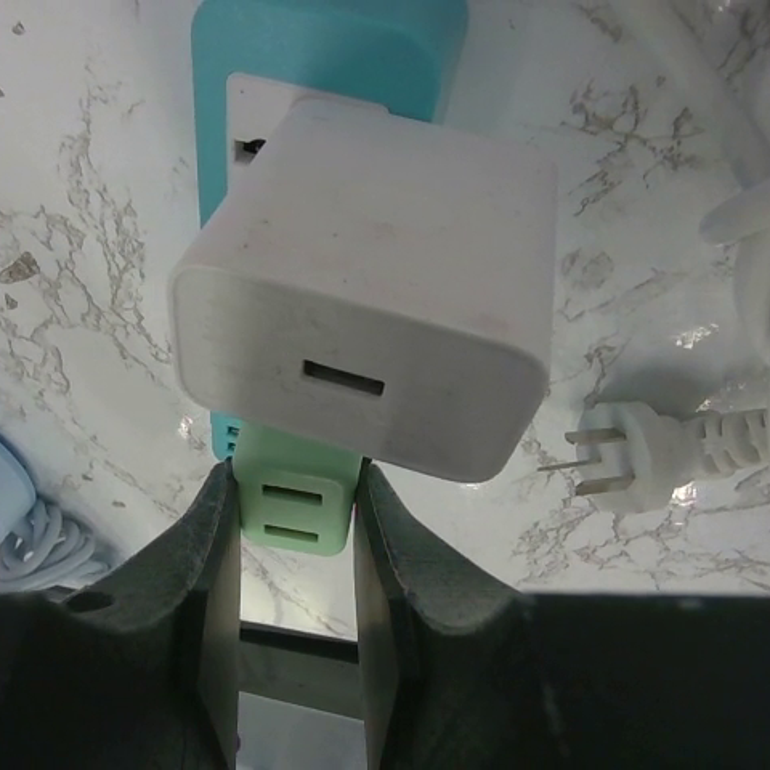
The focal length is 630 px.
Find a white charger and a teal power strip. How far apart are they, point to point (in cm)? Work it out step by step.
White charger: pixel (361, 295), depth ≈ 8.1 cm
Teal power strip: pixel (382, 52), depth ≈ 10.9 cm
Offset across the image ≈ 4.7 cm
Depth offset = 10.9 − 8.1 = 2.8 cm
Straight-line distance = √(offset across the image² + depth offset²) = √(4.7² + 2.8²) = 5.5 cm
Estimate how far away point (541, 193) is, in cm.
10.0
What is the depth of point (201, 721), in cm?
7.4
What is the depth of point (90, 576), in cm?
39.0
